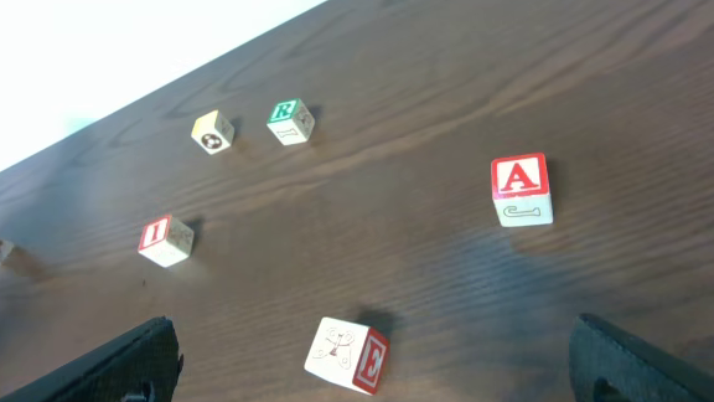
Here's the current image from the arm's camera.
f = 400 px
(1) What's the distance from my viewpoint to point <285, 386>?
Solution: Looks like 245 millimeters.
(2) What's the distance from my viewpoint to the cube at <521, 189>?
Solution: Looks like 218 millimeters.
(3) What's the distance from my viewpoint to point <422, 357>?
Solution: Looks like 219 millimeters.
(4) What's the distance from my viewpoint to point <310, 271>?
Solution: Looks like 289 millimeters.
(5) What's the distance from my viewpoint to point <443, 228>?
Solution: Looks like 261 millimeters.
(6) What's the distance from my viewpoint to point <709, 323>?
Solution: Looks like 172 millimeters.
